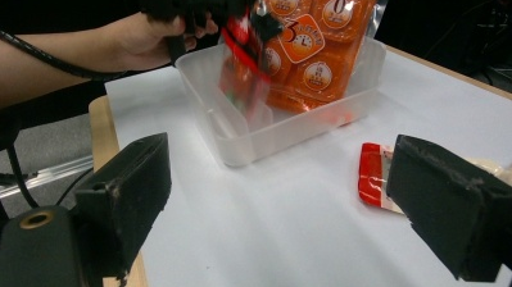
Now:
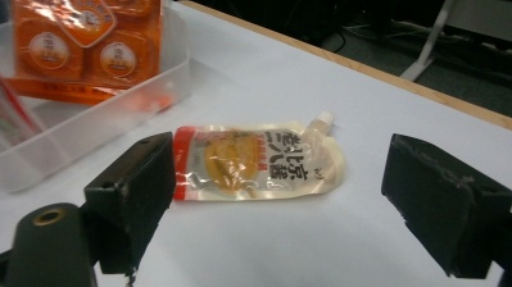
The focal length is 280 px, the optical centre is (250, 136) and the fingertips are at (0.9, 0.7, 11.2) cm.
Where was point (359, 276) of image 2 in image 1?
out of view
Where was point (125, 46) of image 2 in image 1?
[326, 66]
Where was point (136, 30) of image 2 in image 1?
[338, 53]
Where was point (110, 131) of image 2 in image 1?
[303, 135]
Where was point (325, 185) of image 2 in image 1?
out of view
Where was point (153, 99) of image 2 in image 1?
[341, 115]
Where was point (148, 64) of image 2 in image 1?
[340, 83]
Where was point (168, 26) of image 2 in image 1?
[365, 54]
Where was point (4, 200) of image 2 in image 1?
[224, 171]
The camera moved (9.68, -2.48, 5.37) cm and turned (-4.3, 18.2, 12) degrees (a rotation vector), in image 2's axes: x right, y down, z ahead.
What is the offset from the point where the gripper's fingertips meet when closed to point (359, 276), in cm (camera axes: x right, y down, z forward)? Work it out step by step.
Match in image 1: out of view, so can't triangulate
Depth by eye ≈ 19.7 cm
Right of the camera = (x - centre x) · depth / focal length = (359 - 250) · 19.7 / 280 = 7.7 cm
Down from the camera = (y - centre y) · depth / focal length = (276 - 136) · 19.7 / 280 = 9.8 cm
Offset = (right, down, depth) - fingertips = (7.7, 9.8, 19.7) - (0.9, 0.7, 11.2) = (6.8, 9.1, 8.5) cm
If I closed now, would that point be between the fingertips? no
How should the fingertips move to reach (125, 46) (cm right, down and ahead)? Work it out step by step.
Match in image 1: (326, 66)
Lens distortion: small
With the camera's turn undone = (326, 66) rotated by (4.3, -18.2, -12) degrees = (218, 40)
Parallax in x = 218 - 125 = 93 px
Pixels from centre = 218 - 250 = -32 px
Depth = (focal length · move right - pixels from centre · move ahead) / parallax = (280 · 9.68 - (-32) · 5.37) / 93 = (2710.4 - (-171.84)) / 93 = 2882.24 / 93 = 31.0 cm
Right of the camera ≈ -14.0 cm
Down from the camera ≈ -10.1 cm
Offset = (right, down, depth) - fingertips = (-14.0, -10.1, 31.0) - (0.9, 0.7, 11.2) = (-14.9, -10.8, 19.8) cm
If I closed now, would that point be between the fingertips? no
